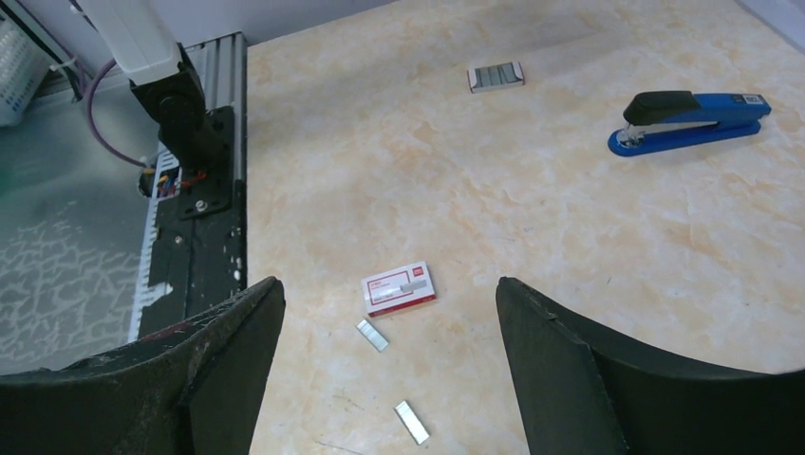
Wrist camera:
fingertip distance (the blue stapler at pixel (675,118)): 0.41 m
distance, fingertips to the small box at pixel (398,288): 0.26 m
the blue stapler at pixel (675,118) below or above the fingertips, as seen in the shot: above
